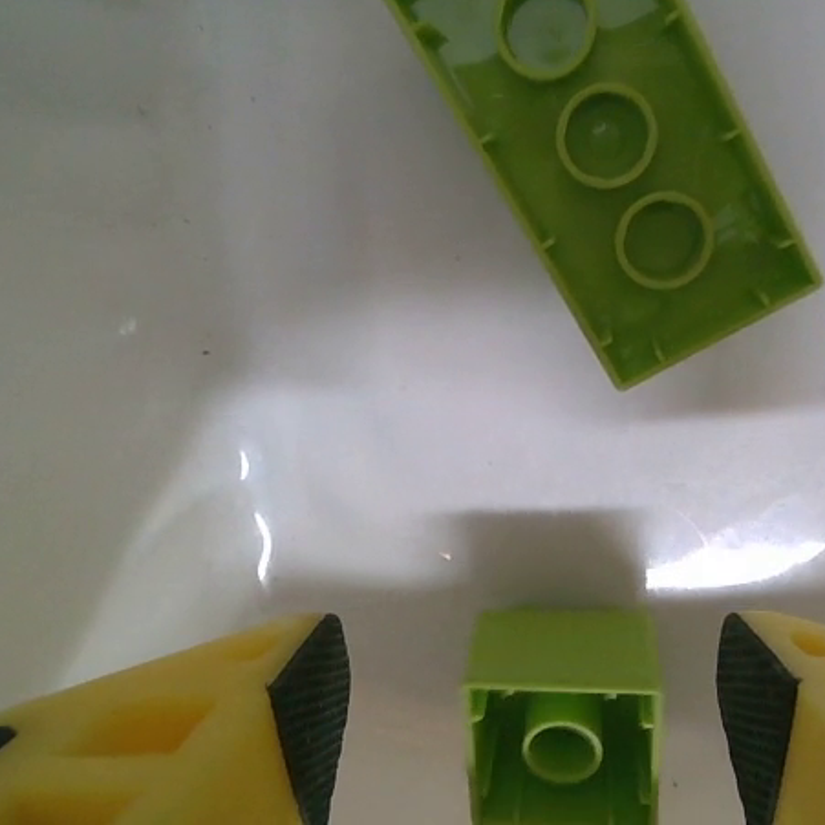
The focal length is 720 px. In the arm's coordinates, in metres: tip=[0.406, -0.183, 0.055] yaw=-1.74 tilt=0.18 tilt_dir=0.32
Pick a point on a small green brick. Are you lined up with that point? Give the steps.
Small green brick: at (562, 717)
Where the gripper would land: (546, 524)
Error right in the picture ≈ 0.004 m
Error up in the picture ≈ -0.024 m
Picture right, in the arm's axes = (cos(yaw), sin(yaw)) = (cos(-1.74), sin(-1.74)) = (-0.168, -0.986)
Picture up, in the arm's axes = (-sin(yaw), cos(yaw)) = (0.986, -0.168)
Move = error right × picture right + error up × picture up = 0.004 × (-0.168, -0.986) + (-0.024) × (0.986, -0.168) = (-0.024, 0.000) m
Target = tip + move = (0.406, -0.183) + (-0.024, 0.000) = (0.382, -0.183) m
Length of the move = √((-0.024)² + 0.000²) = 0.024 m
Lined up (within 0.02 m)? 0.024 ≥ 0.02, so no
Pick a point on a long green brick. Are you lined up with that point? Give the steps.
Long green brick: at (599, 150)
Where the gripper would land: (546, 524)
Error right in the picture ≈ 0.009 m
Error up in the picture ≈ 0.062 m
Picture right, in the arm's axes = (cos(yaw), sin(yaw)) = (cos(-1.74), sin(-1.74)) = (-0.168, -0.986)
Picture up, in the arm's axes = (-sin(yaw), cos(yaw)) = (0.986, -0.168)
Move = error right × picture right + error up × picture up = 0.009 × (-0.168, -0.986) + 0.062 × (0.986, -0.168) = (0.060, -0.019) m
Target = tip + move = (0.406, -0.183) + (0.060, -0.019) = (0.466, -0.202) m
Length of the move = √(0.060² + (-0.019)²) = 0.063 m
Lined up (within 0.02 m)? 0.063 ≥ 0.02, so no
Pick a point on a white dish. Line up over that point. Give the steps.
White dish: at (112, 222)
Where the gripper would land: (546, 524)
Error right in the picture ≈ -0.073 m
Error up in the picture ≈ 0.053 m
Picture right, in the arm's axes = (cos(yaw), sin(yaw)) = (cos(-1.74), sin(-1.74)) = (-0.168, -0.986)
Picture up, in the arm's axes = (-sin(yaw), cos(yaw)) = (0.986, -0.168)
Move = error right × picture right + error up × picture up = -0.073 × (-0.168, -0.986) + 0.053 × (0.986, -0.168) = (0.065, 0.063) m
Target = tip + move = (0.406, -0.183) + (0.065, 0.063) = (0.471, -0.120) m
Length of the move = √(0.065² + 0.063²) = 0.091 m
Lined up to begin with (within 0.02 m)? 0.091 ≥ 0.02, so no
